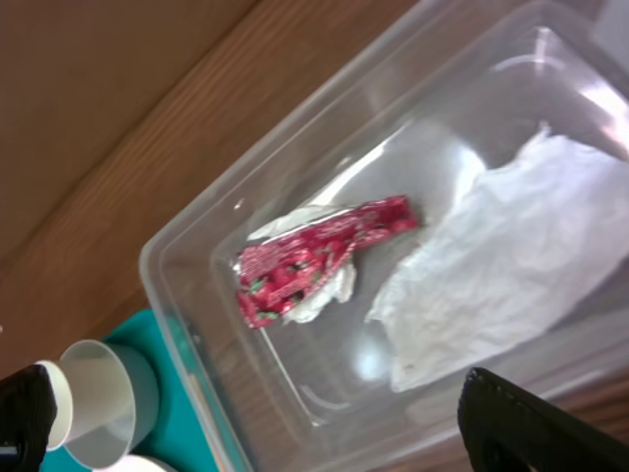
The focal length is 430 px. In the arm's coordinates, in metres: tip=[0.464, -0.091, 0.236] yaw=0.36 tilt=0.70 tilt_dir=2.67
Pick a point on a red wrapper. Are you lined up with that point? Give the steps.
Red wrapper: pixel (288, 266)
Spot straight below the gripper: (417, 306)
Gap right in the picture ~ -0.084 m
Gap up in the picture ~ 0.026 m
Picture right, in the arm's axes = (cos(yaw), sin(yaw)) = (cos(0.36), sin(0.36)) = (0.936, 0.352)
Picture up, in the arm's axes = (-sin(yaw), cos(yaw)) = (-0.352, 0.936)
Move = gap right * picture right + gap up * picture up = -0.084 * (0.936, 0.352) + 0.026 * (-0.352, 0.936) = (-0.088, -0.005) m
Target = tip + move = (0.464, -0.091) + (-0.088, -0.005) = (0.376, -0.096) m
Length of the move = sqrt((-0.088)**2 + (-0.005)**2) = 0.088 m
Lined up (within 0.02 m)? 0.088 >= 0.02, so no
